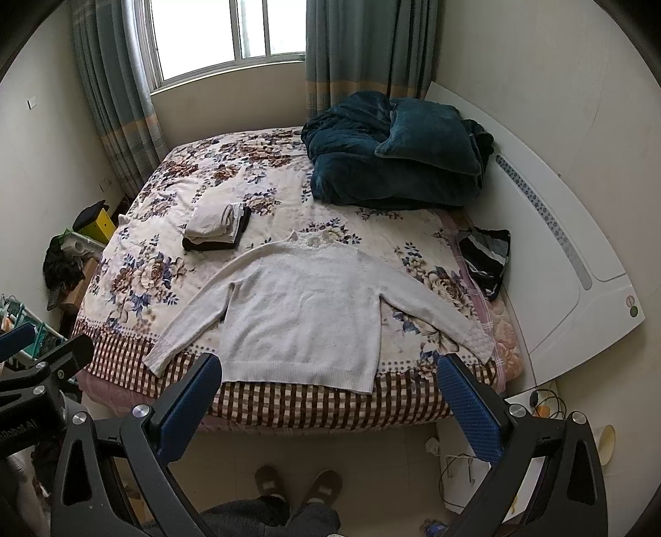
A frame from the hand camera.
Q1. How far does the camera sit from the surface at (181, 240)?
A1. 918 millimeters

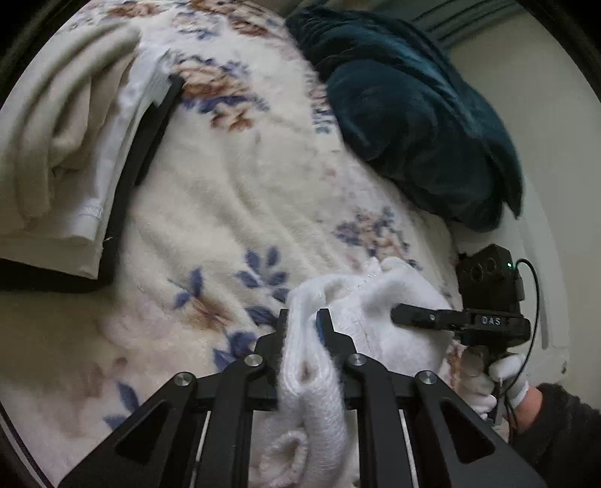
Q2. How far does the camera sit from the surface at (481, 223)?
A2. 641 millimeters

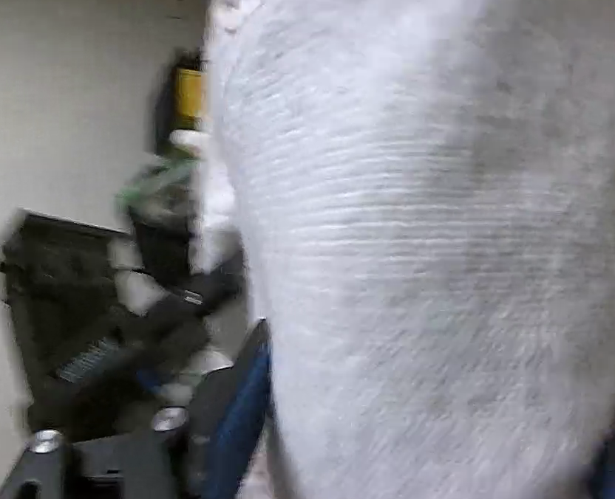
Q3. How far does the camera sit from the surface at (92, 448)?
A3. 81 millimeters

